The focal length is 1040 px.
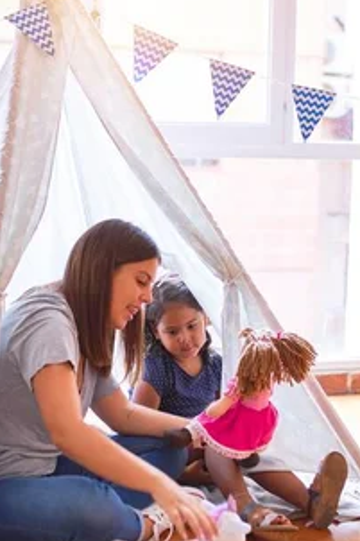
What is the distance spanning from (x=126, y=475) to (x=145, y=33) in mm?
1490

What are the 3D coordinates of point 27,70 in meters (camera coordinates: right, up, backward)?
(-0.36, 0.47, -2.46)

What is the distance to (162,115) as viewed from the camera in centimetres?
383

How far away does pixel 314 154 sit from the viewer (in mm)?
3990

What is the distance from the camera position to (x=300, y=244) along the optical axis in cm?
413

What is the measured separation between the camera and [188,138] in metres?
3.81

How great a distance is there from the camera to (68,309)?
91.1 inches

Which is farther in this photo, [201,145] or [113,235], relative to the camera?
[201,145]

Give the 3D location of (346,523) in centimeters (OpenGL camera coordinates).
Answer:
(43, -65, -270)

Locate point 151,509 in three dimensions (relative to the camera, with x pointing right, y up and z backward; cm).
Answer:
(-7, -59, -257)

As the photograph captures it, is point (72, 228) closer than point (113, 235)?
No

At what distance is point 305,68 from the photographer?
399cm

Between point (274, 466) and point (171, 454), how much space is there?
0.28 m

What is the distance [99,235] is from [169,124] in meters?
1.52

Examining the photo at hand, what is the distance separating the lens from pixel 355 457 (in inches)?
109

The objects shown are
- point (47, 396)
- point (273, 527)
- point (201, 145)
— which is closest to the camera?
point (47, 396)

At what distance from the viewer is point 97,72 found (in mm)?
2610

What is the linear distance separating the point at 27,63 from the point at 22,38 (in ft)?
0.20

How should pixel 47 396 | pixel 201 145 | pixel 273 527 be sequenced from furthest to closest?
pixel 201 145 > pixel 273 527 > pixel 47 396

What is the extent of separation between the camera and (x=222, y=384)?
2.89 meters

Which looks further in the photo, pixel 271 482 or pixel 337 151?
pixel 337 151

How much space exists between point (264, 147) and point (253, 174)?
12 cm

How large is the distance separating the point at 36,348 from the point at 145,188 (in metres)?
0.67
